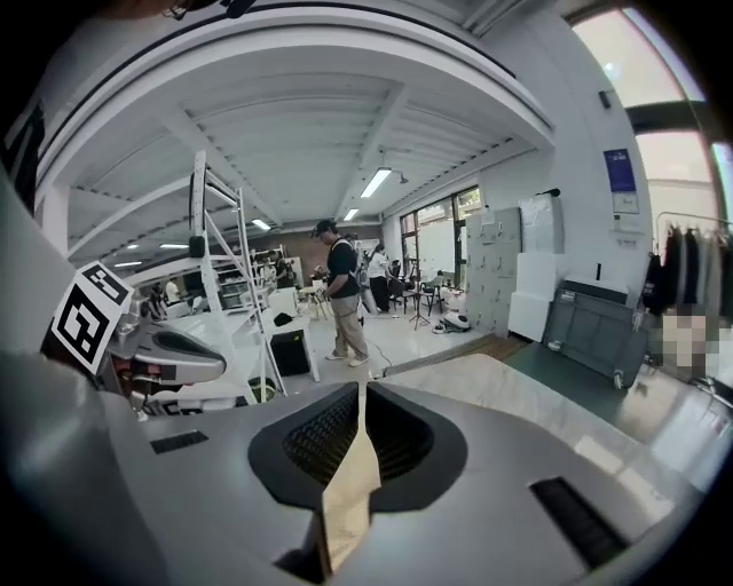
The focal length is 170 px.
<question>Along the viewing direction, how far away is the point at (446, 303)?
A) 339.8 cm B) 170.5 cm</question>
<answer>A</answer>
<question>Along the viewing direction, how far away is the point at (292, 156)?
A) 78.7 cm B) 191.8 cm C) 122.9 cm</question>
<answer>B</answer>
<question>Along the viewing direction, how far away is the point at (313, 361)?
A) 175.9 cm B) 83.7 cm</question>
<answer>A</answer>
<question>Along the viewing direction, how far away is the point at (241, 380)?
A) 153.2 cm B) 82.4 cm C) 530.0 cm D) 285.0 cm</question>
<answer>B</answer>
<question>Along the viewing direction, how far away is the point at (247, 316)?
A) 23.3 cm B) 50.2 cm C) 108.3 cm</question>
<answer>C</answer>
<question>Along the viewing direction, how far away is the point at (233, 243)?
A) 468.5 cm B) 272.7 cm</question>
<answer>A</answer>
